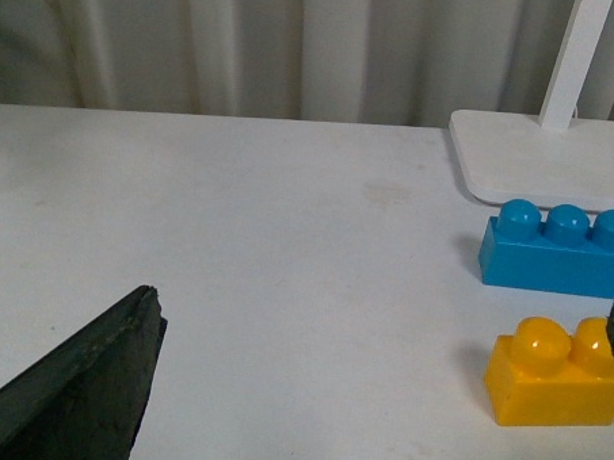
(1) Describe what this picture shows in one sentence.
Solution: Two toy building bricks, one blue and one yellow-orange, sit at the right of a white tabletop, with a dark gripper finger at the lower left and a pale board with a white post behind them.
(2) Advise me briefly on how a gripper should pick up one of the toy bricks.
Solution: Grip it gently by opposite sides.
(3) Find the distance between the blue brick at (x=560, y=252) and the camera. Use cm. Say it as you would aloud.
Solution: Thirty-six centimetres
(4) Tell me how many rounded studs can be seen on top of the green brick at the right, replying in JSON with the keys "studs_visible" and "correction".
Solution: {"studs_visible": 3, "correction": "The brick with three visible studs is blue, not green."}
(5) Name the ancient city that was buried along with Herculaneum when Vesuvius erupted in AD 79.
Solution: Pompeii
